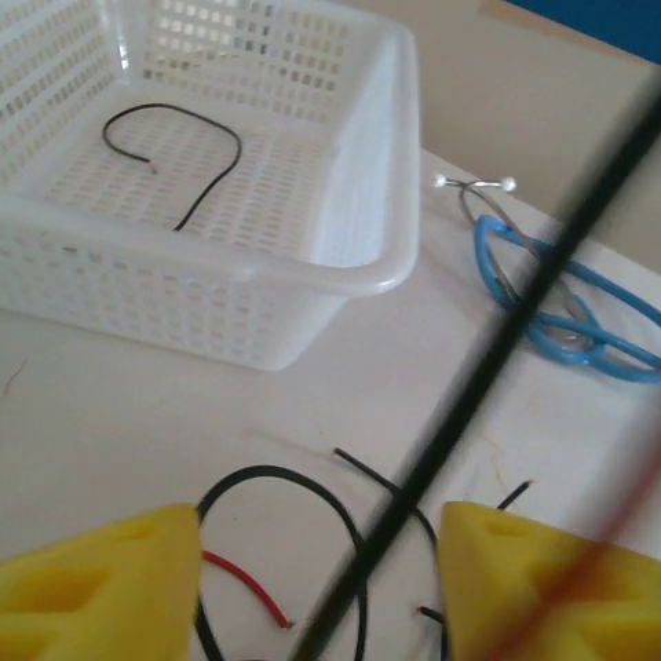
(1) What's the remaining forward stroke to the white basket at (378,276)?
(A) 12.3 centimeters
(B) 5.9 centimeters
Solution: A
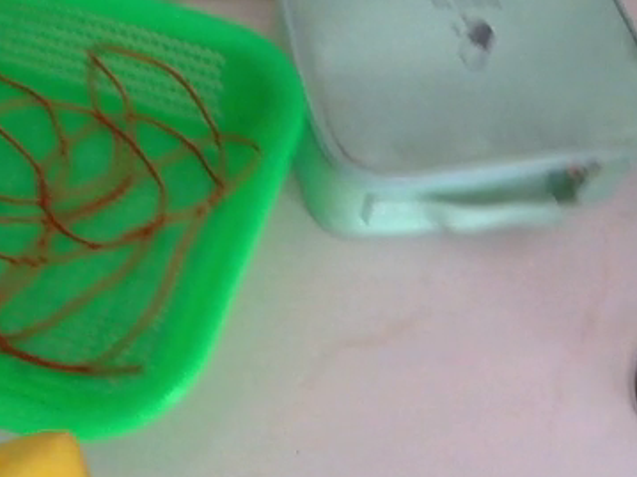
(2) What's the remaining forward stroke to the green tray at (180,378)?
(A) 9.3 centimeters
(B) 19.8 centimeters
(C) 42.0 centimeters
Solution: B
